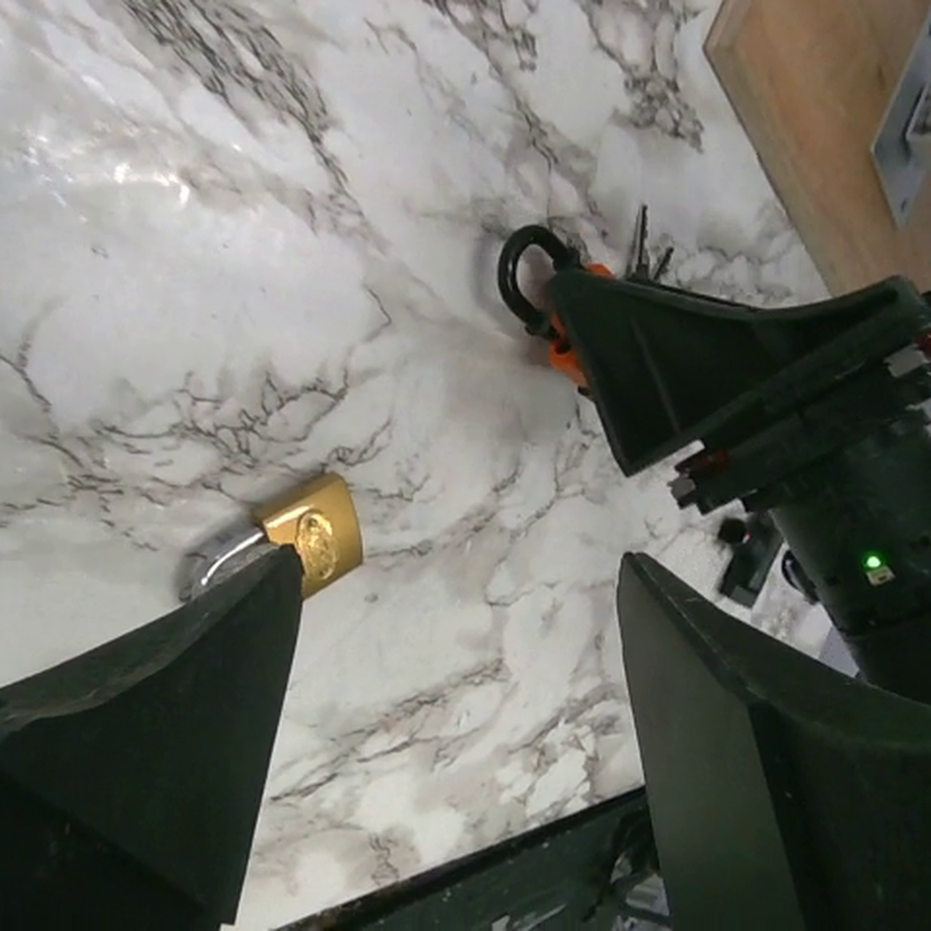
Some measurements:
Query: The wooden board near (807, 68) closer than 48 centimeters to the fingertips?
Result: Yes.
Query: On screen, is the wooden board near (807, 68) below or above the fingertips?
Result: Above.
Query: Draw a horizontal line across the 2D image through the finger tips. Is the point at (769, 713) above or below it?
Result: Below.
